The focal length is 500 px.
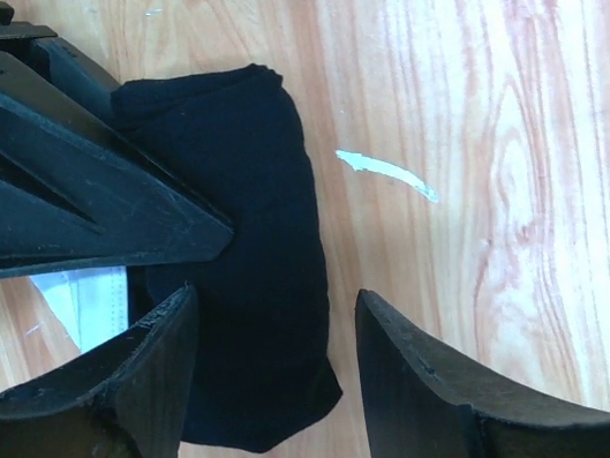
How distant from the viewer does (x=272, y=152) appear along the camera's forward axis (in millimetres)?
143

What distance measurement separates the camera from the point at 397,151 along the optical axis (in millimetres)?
156

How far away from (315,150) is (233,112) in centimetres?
3.3

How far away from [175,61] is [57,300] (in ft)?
0.316

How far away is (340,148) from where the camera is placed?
0.524ft

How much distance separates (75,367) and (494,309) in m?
0.123

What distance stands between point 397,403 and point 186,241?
0.073 meters

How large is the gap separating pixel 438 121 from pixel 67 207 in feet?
0.359

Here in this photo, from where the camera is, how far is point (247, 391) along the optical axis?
0.494 feet

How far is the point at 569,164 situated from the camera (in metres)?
0.146

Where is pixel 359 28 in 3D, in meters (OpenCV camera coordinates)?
(0.016, -0.061, 0.153)

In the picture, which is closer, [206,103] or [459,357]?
[459,357]

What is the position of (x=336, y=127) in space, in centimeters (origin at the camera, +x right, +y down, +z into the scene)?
(1.0, -3.2, 15.9)

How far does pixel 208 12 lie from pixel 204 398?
0.123m

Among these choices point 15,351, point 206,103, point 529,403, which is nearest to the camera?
point 529,403

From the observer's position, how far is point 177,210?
135 mm

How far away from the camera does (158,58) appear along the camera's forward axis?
168mm

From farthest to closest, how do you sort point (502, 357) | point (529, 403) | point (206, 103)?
point (502, 357), point (206, 103), point (529, 403)

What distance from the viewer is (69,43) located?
0.159 m

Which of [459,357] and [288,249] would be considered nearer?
[459,357]

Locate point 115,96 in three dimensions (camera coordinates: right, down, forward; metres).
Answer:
(-0.056, -0.039, 0.144)

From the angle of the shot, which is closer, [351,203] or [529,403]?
[529,403]

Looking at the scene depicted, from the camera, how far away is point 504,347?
0.158 metres
